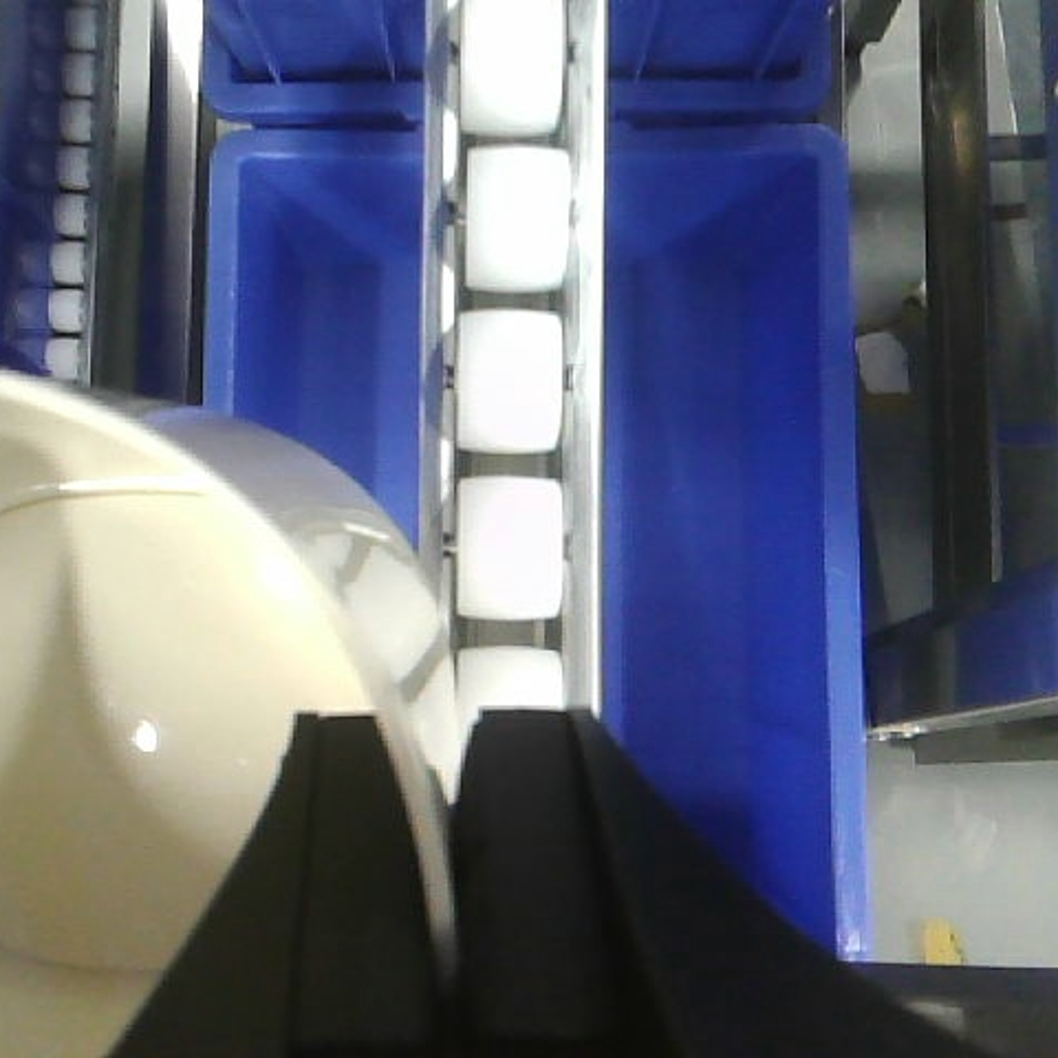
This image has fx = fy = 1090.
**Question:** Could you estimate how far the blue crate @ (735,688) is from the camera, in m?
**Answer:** 0.666 meters.

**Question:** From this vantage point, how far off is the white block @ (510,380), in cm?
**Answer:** 23.5 centimeters.

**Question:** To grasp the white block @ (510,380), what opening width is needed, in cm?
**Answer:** 2.3 centimeters.

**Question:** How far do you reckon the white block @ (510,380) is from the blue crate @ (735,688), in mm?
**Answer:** 483 millimeters.

